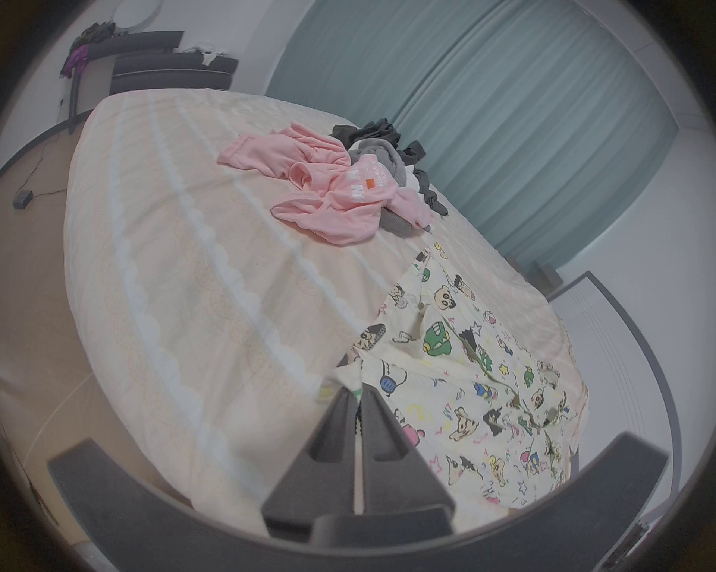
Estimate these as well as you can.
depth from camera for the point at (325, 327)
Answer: Roughly 17.0 centimeters
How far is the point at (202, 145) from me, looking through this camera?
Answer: Roughly 21.9 centimeters
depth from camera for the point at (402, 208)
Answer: Roughly 31.3 centimeters
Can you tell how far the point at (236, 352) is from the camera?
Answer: Roughly 11.8 centimeters
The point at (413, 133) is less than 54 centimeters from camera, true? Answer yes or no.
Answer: No
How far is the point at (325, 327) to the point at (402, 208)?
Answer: Roughly 24.7 centimeters
